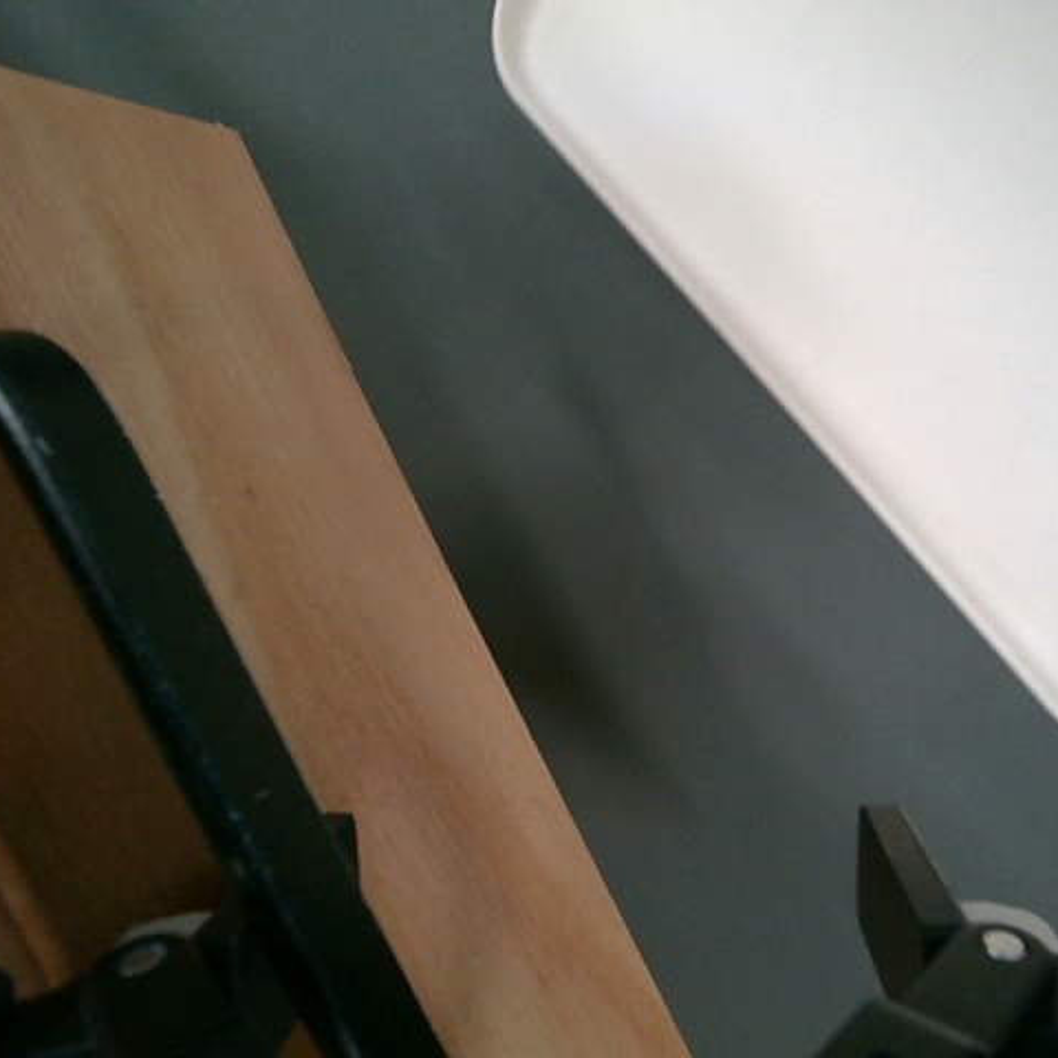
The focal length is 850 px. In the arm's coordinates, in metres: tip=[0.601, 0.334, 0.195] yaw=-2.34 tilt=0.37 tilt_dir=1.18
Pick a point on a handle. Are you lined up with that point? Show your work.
Handle: at (137, 642)
Spot straight below the gripper: (600, 821)
Error right in the picture ~ -0.027 m
Error up in the picture ~ 0.056 m
Picture right, in the arm's axes = (cos(yaw), sin(yaw)) = (cos(-2.34), sin(-2.34)) = (-0.696, -0.718)
Picture up, in the arm's axes = (-sin(yaw), cos(yaw)) = (0.718, -0.696)
Move = error right * picture right + error up * picture up = -0.027 * (-0.696, -0.718) + 0.056 * (0.718, -0.696) = (0.059, -0.020) m
Goal = tip + move = (0.601, 0.334) + (0.059, -0.020) = (0.660, 0.314) m
Distance to move = sqrt(0.059**2 + (-0.020)**2) = 0.062 m
Lined up (within 0.02 m)? 0.062 >= 0.02, so no
